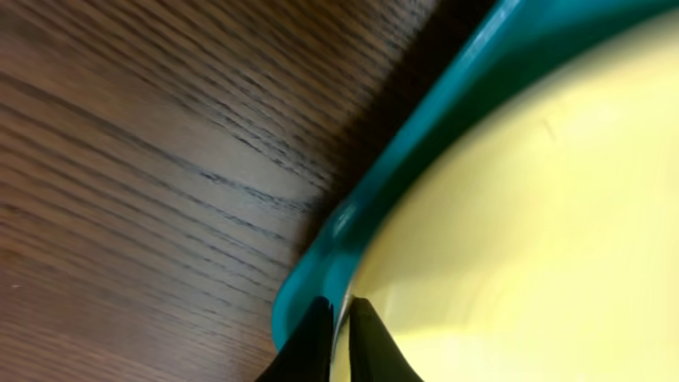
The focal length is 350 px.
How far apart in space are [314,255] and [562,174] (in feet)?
0.239

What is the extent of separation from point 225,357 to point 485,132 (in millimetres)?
136

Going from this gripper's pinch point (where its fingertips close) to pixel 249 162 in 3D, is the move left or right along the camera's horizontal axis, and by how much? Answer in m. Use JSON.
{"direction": "left", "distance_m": 0.025}

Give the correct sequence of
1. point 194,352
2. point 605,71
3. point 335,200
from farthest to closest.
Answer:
1. point 194,352
2. point 335,200
3. point 605,71

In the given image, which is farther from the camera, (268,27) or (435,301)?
(435,301)

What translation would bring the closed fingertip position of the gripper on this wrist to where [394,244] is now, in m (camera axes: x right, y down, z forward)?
(0.016, -0.019, 0.003)

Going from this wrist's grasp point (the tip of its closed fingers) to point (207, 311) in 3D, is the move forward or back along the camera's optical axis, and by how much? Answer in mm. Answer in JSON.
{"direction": "forward", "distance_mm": 36}

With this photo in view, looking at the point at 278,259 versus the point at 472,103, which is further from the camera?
the point at 278,259

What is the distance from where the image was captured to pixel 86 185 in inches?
4.07

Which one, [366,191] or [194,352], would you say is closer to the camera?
[366,191]

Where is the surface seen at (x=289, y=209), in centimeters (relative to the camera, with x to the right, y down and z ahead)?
(-1.6, 0.5, 10.6)

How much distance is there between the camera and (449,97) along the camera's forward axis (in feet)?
0.270

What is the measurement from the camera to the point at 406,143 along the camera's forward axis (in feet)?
0.291

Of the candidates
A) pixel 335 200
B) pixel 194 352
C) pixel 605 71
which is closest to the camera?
pixel 605 71

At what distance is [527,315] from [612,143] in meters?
0.058

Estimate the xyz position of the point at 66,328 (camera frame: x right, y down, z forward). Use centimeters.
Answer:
(-11.4, 5.6, 14.0)

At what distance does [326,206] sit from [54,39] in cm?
7.9

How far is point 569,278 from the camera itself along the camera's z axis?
104 millimetres

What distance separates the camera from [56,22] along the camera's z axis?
0.262 feet

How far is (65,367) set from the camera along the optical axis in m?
0.154

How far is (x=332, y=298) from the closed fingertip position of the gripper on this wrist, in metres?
0.014

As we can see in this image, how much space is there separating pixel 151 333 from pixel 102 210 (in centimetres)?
6.1

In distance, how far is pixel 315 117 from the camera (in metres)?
0.090

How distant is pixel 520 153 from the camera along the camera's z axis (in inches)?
3.36

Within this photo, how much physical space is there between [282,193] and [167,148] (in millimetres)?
35

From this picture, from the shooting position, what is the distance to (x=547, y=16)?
0.073 meters

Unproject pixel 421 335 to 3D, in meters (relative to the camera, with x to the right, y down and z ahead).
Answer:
(0.025, 0.046, 0.109)
